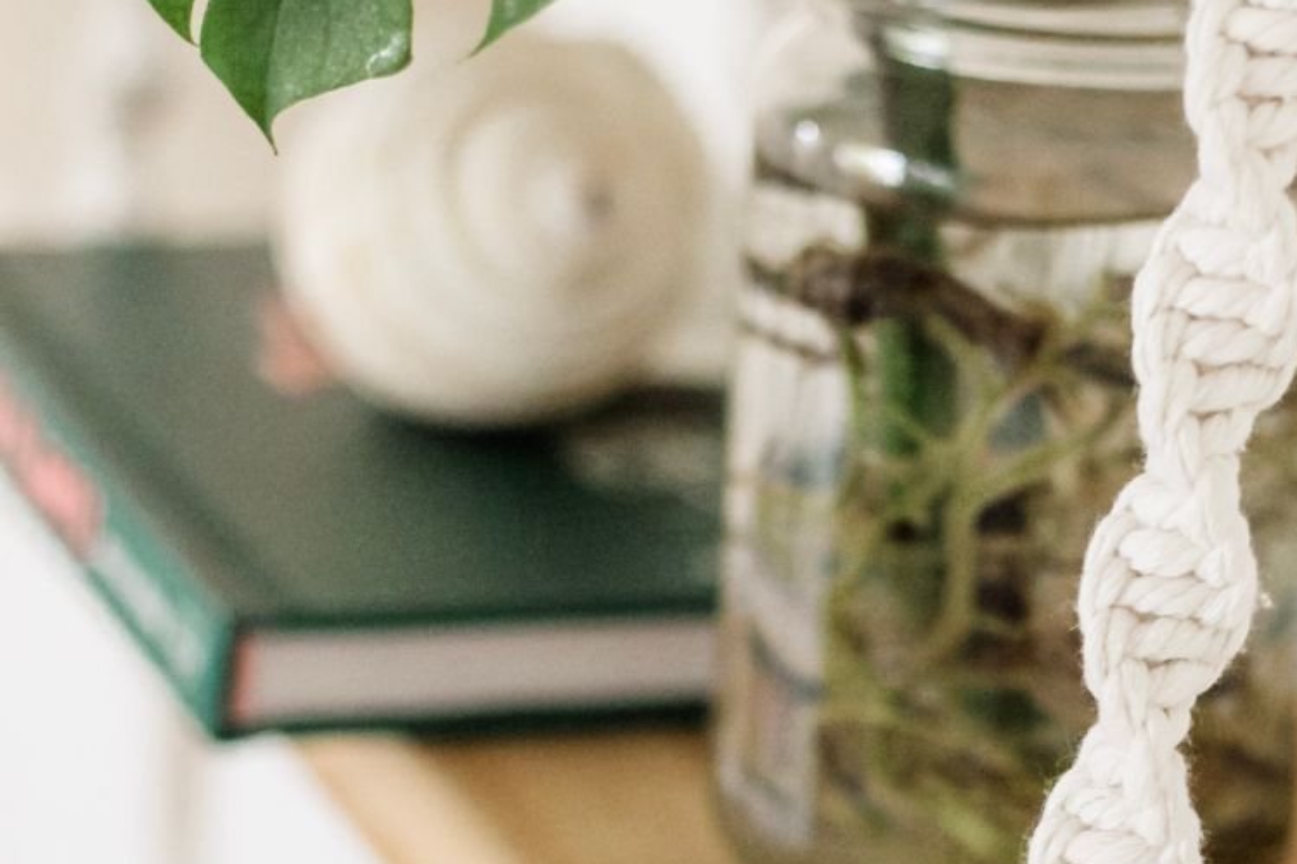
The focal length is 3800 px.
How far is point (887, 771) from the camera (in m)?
0.49
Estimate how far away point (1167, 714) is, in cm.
40.3
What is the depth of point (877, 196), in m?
0.48
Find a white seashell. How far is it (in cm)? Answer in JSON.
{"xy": [494, 227], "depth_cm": 60.6}
